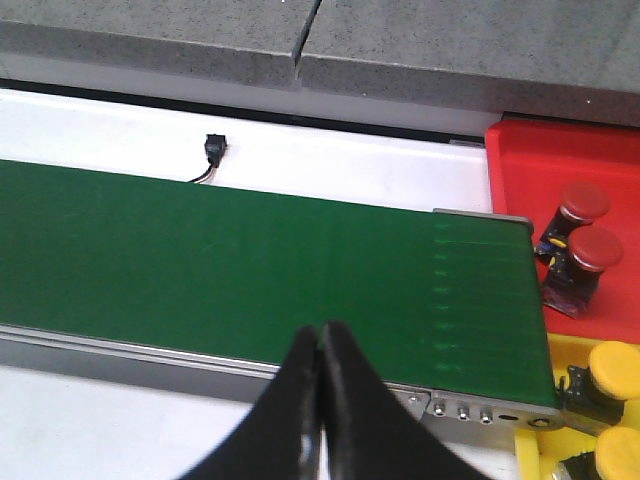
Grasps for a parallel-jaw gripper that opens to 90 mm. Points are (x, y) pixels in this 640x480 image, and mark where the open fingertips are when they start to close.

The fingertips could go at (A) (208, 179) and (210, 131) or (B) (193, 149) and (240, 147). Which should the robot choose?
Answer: B

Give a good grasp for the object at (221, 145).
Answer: [[186, 149], [247, 150]]

